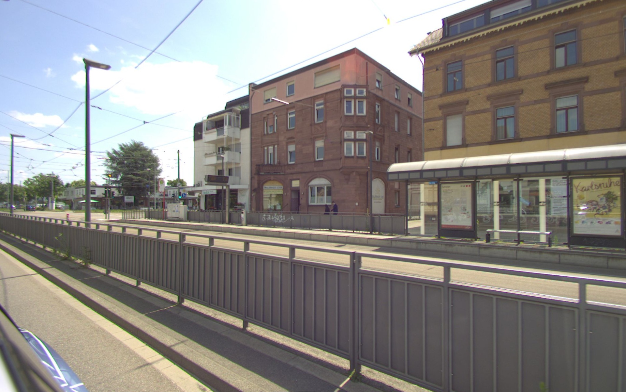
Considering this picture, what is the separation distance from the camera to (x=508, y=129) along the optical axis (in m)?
20.7

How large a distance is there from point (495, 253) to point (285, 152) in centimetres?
2518

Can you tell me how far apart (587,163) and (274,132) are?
28322 mm

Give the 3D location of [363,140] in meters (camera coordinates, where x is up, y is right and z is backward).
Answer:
(4.43, 4.71, -27.60)

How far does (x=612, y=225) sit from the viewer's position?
9769 mm

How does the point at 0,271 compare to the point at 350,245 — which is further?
the point at 350,245

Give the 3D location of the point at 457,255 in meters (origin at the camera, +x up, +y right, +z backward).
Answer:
(-1.92, 4.84, -10.54)

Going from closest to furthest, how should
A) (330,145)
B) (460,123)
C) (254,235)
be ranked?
(254,235)
(460,123)
(330,145)

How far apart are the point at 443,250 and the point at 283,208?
2303 cm

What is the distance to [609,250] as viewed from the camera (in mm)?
9878

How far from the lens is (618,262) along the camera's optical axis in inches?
318

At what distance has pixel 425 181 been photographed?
13605 mm

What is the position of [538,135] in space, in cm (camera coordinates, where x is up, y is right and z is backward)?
(341, 1352, -1909)

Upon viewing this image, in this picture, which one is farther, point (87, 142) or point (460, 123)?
point (460, 123)

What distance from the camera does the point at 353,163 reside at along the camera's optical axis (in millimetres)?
27331

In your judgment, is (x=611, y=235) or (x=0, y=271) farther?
(x=611, y=235)

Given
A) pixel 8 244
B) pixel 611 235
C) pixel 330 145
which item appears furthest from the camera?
pixel 330 145

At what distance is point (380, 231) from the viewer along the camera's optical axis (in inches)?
586

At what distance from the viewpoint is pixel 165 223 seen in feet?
94.5

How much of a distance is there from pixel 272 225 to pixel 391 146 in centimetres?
1775

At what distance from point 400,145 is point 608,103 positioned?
59.3ft

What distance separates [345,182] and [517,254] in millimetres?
18894

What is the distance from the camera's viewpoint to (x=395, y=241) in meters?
12.1
